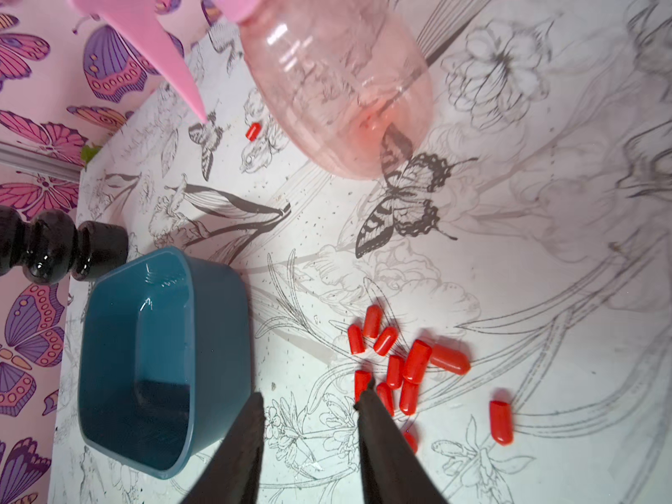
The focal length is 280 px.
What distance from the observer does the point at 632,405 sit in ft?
0.43

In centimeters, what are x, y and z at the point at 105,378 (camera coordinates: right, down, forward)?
(-27.9, 14.2, 32.0)

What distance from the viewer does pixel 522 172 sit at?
161 millimetres

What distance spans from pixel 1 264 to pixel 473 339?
51.7cm

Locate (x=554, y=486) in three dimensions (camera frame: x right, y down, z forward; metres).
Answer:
(0.099, 0.100, 0.141)

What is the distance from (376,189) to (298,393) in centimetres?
15.6

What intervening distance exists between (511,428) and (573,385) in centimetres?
3.4

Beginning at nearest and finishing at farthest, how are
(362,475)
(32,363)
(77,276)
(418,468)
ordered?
(418,468), (362,475), (77,276), (32,363)

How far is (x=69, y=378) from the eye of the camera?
1.680ft

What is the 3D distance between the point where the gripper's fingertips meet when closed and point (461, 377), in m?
0.10

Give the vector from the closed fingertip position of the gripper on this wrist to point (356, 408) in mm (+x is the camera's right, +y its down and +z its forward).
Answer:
(21, 49, 98)

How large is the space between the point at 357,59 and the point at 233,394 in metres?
0.23

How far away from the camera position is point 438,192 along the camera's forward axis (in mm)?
183

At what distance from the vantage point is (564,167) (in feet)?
0.50

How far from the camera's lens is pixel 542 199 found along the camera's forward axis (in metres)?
0.15

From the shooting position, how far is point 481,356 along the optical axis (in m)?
0.16

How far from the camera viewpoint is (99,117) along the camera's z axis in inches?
20.83

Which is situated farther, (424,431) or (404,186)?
(404,186)

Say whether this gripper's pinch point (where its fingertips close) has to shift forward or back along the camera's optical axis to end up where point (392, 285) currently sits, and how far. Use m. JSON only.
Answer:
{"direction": "forward", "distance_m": 0.096}

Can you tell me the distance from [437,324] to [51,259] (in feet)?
1.58

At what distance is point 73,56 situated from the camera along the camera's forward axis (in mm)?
407

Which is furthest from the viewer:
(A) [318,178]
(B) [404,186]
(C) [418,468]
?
(A) [318,178]

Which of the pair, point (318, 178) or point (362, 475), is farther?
point (318, 178)

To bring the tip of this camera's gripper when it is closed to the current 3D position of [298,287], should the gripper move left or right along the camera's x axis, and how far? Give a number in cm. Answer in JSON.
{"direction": "left", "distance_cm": 2.4}

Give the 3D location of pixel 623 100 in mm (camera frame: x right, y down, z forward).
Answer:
(133, -66, 143)

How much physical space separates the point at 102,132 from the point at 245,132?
505 millimetres
